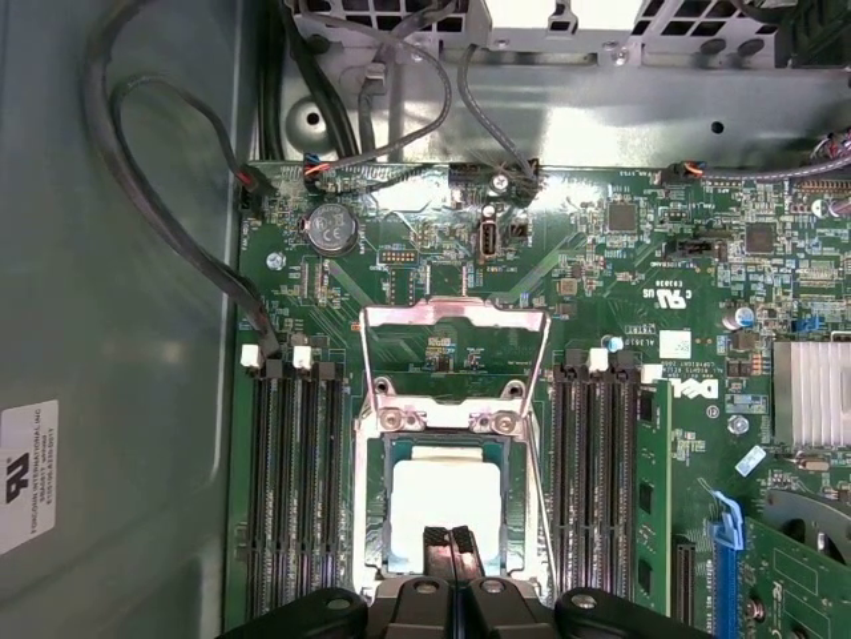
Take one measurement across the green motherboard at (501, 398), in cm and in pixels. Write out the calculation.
Physical size ~ 22.5 cm
Opposite edges: (234, 394), (785, 404)
Apparent size = sqrt((785 - 234)**2 + (404 - 394)**2) = 551 px
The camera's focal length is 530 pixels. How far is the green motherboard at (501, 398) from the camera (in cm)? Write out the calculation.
Depth = focal length * physical size / apparent size = 530 * 22.5 / 551 = 21.6 cm
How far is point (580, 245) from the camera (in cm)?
22.0
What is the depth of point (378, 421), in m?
0.212
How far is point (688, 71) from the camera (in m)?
0.237
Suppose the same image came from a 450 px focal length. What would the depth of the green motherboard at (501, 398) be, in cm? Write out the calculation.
Depth = focal length * physical size / apparent size = 450 * 22.5 / 551 = 18.4 cm
